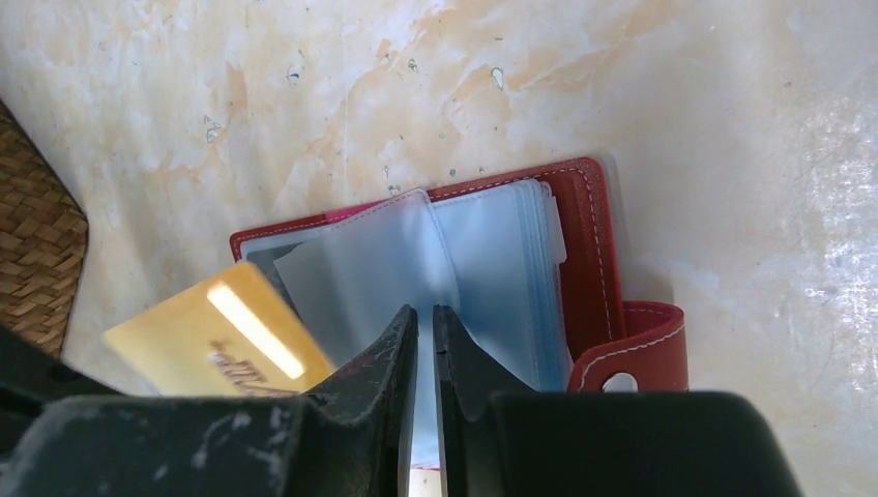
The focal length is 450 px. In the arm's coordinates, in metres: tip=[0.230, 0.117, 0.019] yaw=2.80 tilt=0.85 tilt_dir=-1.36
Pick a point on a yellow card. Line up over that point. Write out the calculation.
Yellow card: at (221, 342)
Going straight down, the gripper lands at: (427, 313)
Gap right in the picture ≈ -0.047 m
Gap up in the picture ≈ -0.005 m
Picture right, in the arm's axes = (cos(yaw), sin(yaw)) = (cos(2.80), sin(2.80)) = (-0.942, 0.335)
Picture up, in the arm's axes = (-sin(yaw), cos(yaw)) = (-0.335, -0.942)
Move = gap right * picture right + gap up * picture up = -0.047 * (-0.942, 0.335) + (-0.005) * (-0.335, -0.942) = (0.046, -0.011) m
Goal = tip + move = (0.230, 0.117) + (0.046, -0.011) = (0.276, 0.106) m
Length of the move = sqrt(0.046^2 + (-0.011)^2) = 0.047 m
Lined up to begin with (within 0.02 m)? 0.047 >= 0.02, so no
